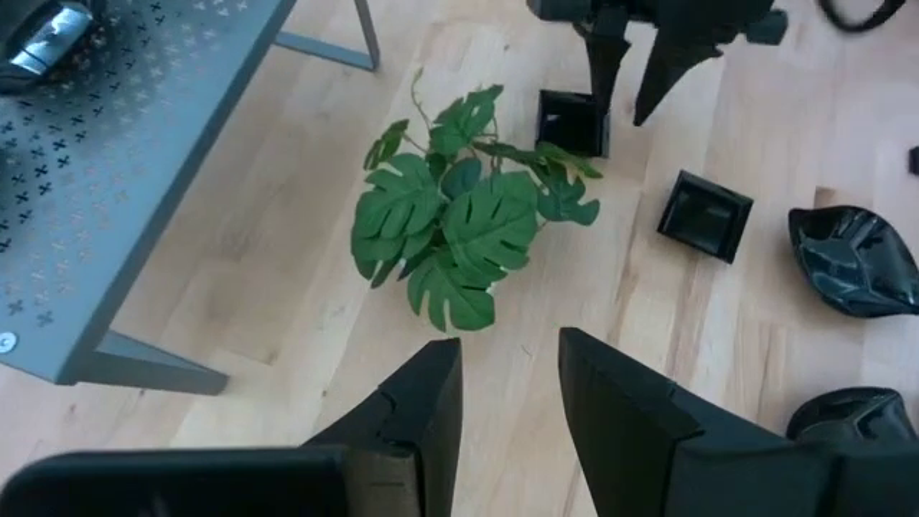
Work out how far left or right the square plate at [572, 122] is from the claw. Reply in plain English.
It's 8.4 cm right.
fingertips—the sprig distance? Reply in plain English.
That's about 14.1 cm.
Compute the distance along the gripper's forward axis from the finger tips to the square plate. Reply in plain English.
The square plate: 32.8 cm.
